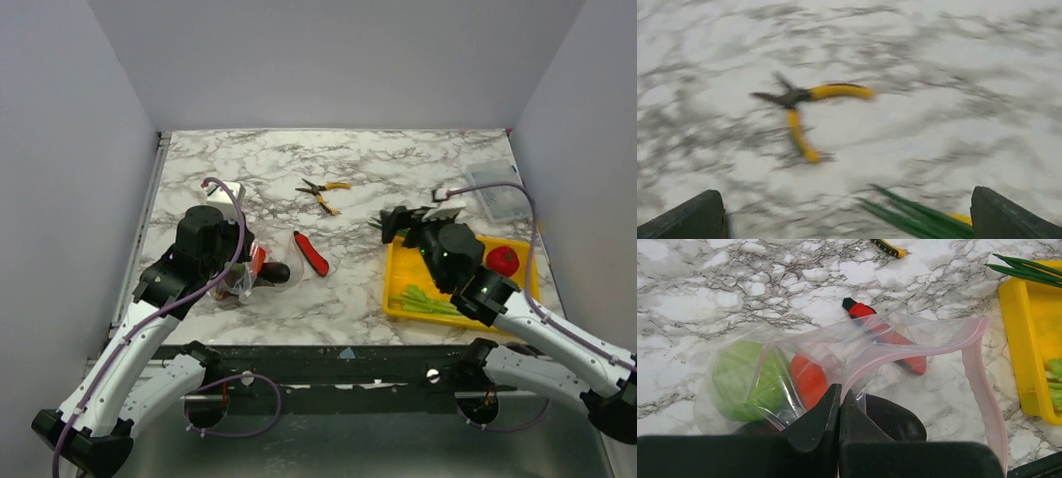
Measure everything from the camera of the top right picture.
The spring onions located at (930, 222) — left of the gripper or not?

No

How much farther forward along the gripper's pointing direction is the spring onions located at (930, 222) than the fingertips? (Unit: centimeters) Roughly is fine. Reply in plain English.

The axial distance from the jaws to the spring onions located at (930, 222) is 9 cm.

